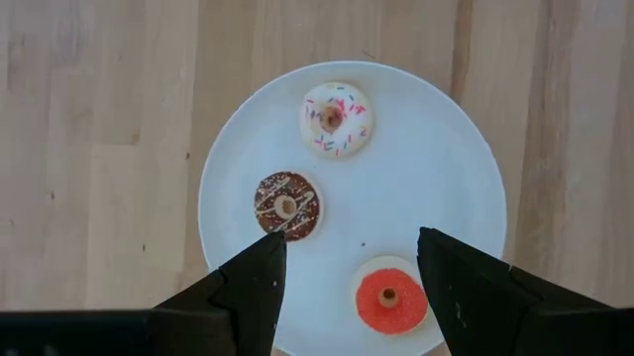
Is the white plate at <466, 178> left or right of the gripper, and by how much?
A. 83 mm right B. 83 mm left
A.
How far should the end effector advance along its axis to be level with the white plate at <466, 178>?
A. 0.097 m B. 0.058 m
A.
